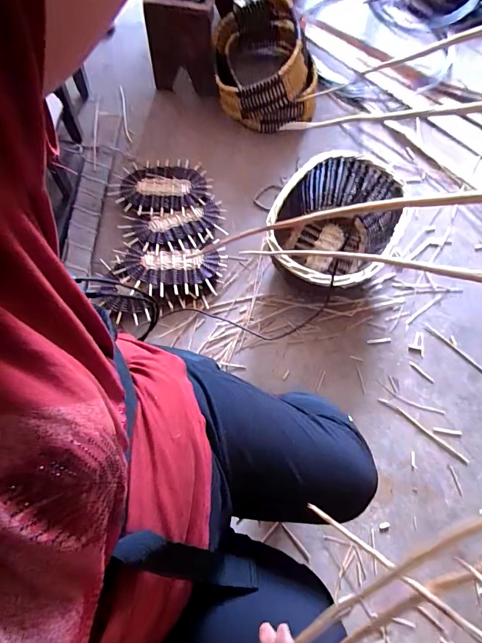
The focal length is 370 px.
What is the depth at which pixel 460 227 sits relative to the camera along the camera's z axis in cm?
126.1

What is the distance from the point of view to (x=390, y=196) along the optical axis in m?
1.08

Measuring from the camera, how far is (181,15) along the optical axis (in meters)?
1.11

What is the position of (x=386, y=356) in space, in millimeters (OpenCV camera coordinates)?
(397, 98, 1034)

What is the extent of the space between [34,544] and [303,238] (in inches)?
41.94

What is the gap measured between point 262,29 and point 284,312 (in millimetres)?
1038

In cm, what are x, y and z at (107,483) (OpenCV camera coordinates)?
(-7.4, 9.0, 19.9)

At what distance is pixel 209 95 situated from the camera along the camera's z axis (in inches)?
50.09

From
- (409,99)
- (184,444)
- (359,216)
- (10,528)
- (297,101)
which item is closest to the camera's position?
(10,528)

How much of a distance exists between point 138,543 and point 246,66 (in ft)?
5.74

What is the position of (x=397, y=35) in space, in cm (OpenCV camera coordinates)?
(56.2, -102.6, 144.2)

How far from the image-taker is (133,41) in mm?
1391

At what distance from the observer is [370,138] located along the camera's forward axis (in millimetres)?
1312

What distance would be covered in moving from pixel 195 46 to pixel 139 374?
45.61 inches

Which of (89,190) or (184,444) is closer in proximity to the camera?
(184,444)

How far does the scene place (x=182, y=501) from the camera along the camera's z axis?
34.7 centimetres

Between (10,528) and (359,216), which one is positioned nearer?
(10,528)

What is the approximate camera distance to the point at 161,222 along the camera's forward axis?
3.684 feet

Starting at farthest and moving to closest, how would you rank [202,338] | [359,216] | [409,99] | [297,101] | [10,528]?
[409,99]
[297,101]
[359,216]
[202,338]
[10,528]

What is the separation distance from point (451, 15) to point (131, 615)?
6.781 feet

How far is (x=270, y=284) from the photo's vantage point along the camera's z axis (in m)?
1.09

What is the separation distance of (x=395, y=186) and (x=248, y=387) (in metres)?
0.81

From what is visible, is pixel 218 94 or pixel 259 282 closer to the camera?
pixel 259 282
